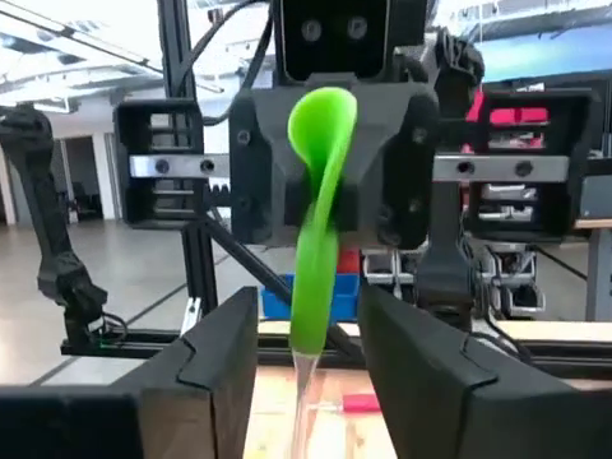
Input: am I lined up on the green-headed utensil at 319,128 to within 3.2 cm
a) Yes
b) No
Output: b) No
